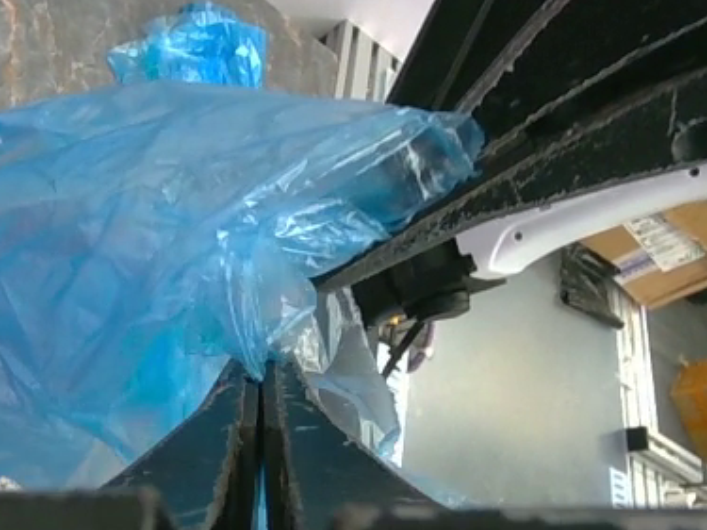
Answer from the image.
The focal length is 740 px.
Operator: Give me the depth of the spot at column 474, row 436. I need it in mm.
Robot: 715 mm
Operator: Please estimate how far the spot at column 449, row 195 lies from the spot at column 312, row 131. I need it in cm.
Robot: 2.8 cm
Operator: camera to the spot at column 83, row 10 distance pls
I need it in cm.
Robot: 53.6 cm
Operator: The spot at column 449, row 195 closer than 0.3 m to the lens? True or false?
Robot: true
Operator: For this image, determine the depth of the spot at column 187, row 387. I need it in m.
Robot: 0.134 m
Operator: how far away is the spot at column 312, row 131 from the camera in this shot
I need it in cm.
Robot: 13.5 cm
